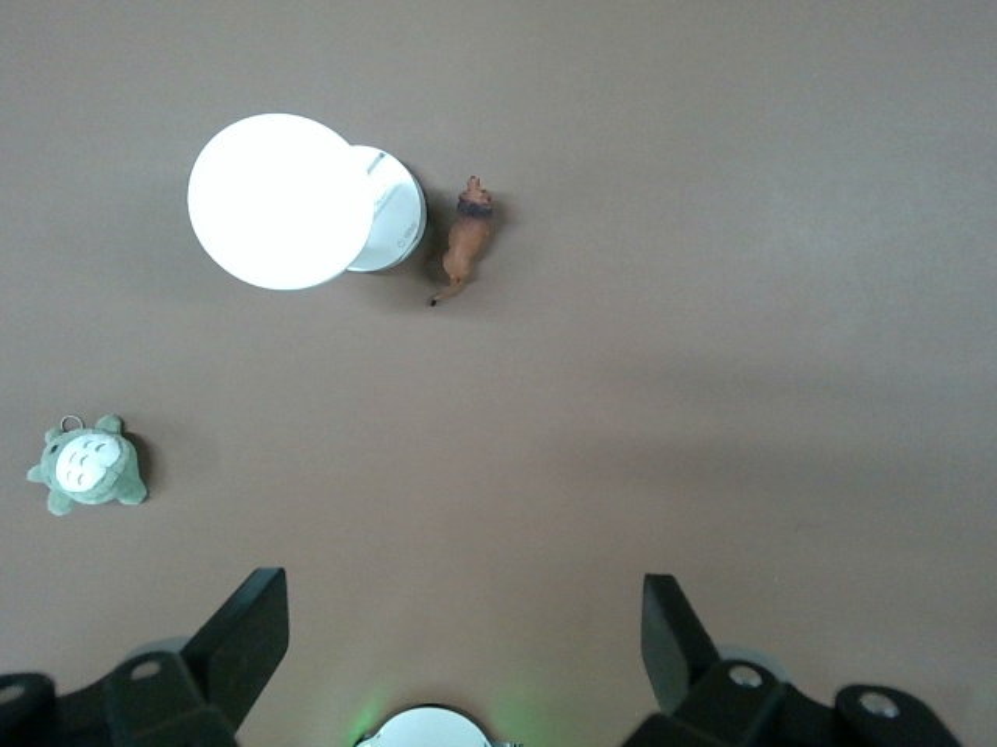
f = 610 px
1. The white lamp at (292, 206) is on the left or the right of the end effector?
left
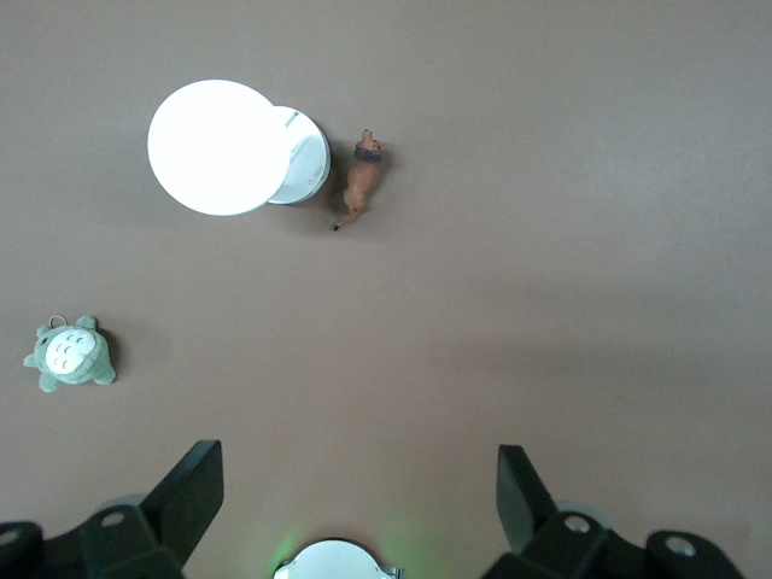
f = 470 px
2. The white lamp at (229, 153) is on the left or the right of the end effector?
left
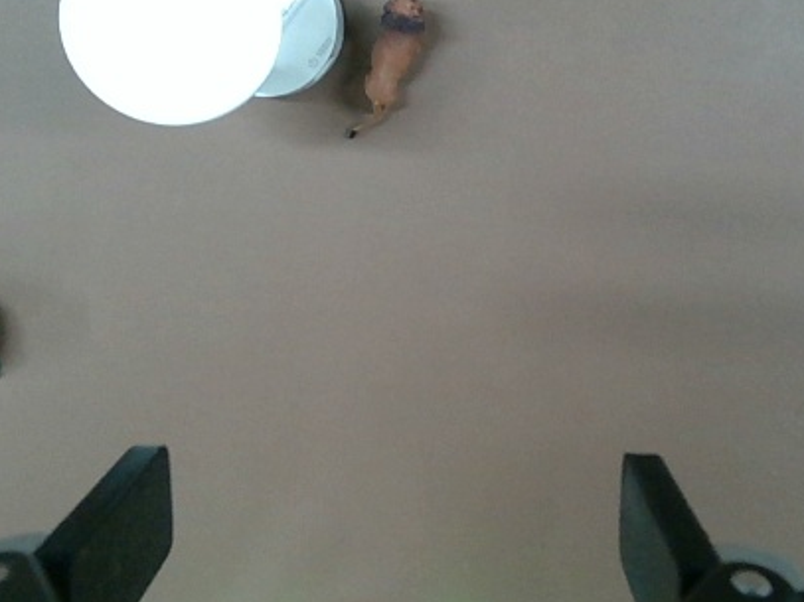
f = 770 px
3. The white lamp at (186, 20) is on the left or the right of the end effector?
left
